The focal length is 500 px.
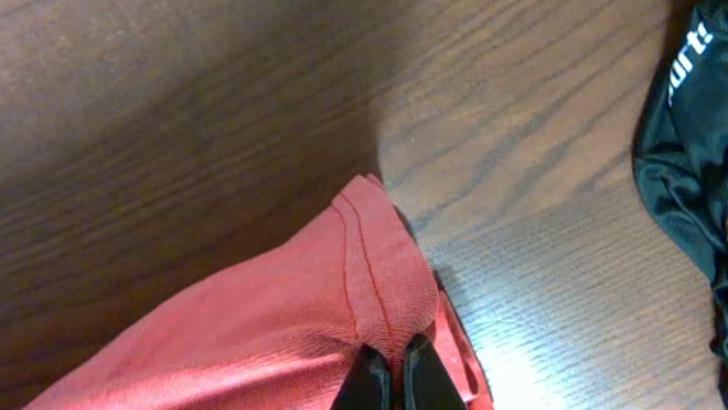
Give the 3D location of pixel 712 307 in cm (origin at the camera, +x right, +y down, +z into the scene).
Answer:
(19.5, 5.7, 26.4)

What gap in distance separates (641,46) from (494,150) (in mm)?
87

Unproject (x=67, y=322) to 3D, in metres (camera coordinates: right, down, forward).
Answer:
(-0.168, 0.067, 0.292)

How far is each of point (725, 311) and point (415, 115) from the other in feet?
0.65

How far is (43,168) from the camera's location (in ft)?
0.88

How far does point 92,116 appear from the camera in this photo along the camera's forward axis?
259 mm

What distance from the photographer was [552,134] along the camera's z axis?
0.804 feet

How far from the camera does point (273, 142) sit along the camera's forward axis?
256 millimetres

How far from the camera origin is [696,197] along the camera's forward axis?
0.786 feet

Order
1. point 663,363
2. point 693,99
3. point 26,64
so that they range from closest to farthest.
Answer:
point 693,99, point 26,64, point 663,363

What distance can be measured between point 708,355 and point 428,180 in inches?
7.58

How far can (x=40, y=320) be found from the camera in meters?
0.29

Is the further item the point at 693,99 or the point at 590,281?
the point at 590,281

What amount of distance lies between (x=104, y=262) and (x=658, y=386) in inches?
12.70

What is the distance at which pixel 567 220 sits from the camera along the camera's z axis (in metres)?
0.26

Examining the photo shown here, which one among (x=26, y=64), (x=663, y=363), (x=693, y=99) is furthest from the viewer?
(x=663, y=363)

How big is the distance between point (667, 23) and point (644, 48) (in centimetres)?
1.5

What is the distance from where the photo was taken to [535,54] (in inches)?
9.27

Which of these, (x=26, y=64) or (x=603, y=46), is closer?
(x=603, y=46)

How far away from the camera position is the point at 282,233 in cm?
26.9

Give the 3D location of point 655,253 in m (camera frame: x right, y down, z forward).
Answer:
(0.158, 0.026, 0.258)

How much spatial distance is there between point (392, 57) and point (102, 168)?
162 mm

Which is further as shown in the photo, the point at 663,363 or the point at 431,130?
the point at 663,363
